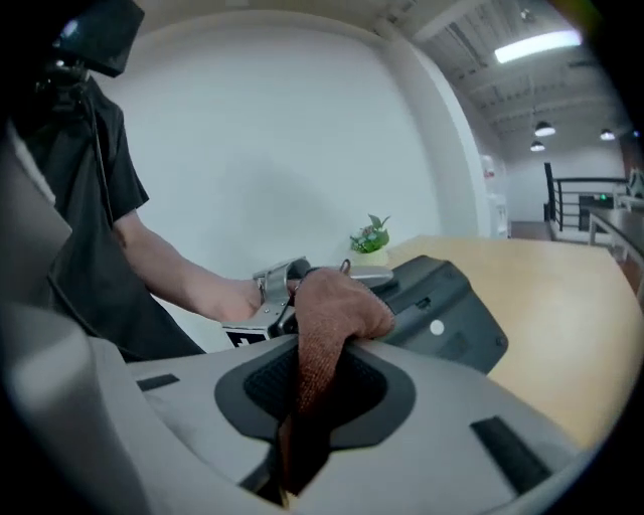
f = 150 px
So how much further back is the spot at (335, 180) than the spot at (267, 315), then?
523 millimeters.
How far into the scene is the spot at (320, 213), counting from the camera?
646 millimeters.
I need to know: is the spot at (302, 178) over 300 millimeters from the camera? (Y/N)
Y.
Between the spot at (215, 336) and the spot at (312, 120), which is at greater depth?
The spot at (312, 120).
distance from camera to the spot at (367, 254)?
599 millimeters.
